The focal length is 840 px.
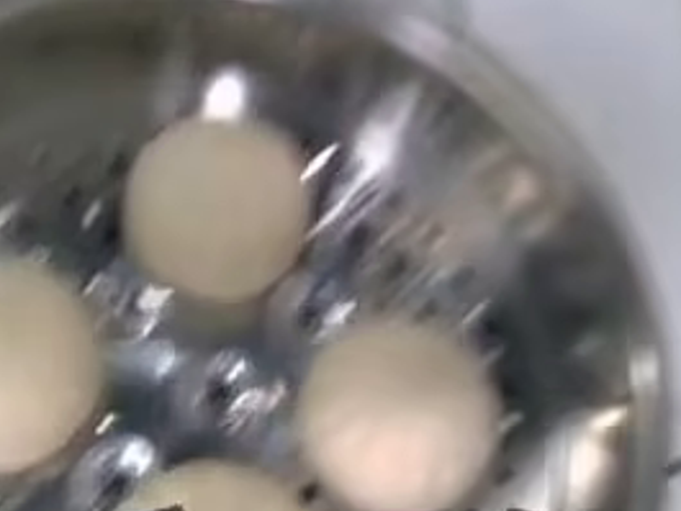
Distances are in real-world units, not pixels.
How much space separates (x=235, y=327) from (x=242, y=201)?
5.1 cm

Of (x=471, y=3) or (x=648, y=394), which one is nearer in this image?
(x=648, y=394)

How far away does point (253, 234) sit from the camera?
0.317 meters

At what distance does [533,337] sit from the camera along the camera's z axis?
337 mm

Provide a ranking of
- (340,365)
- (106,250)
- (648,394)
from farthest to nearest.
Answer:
(106,250)
(340,365)
(648,394)

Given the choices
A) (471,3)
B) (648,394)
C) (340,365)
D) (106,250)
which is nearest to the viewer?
(648,394)

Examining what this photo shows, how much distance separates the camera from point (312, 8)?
33.9 cm

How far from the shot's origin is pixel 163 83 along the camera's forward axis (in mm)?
366

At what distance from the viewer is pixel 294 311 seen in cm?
34.2

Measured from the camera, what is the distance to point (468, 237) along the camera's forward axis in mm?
366

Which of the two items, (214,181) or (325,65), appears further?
(325,65)

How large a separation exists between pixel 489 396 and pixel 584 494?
46mm

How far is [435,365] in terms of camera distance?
0.296 m

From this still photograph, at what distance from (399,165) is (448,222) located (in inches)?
1.31

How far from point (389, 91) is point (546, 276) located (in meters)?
0.102

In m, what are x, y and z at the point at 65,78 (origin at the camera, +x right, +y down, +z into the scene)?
(-0.113, -0.072, 0.346)

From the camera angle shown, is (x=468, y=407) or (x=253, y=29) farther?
(x=253, y=29)

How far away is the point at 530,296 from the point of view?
338 millimetres

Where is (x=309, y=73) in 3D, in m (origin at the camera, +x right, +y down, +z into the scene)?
(-0.014, -0.077, 0.367)

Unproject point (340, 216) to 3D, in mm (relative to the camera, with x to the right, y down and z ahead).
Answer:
(-1, -16, 367)

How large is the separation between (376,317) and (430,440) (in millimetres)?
73

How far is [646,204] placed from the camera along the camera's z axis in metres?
0.604

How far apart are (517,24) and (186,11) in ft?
1.232
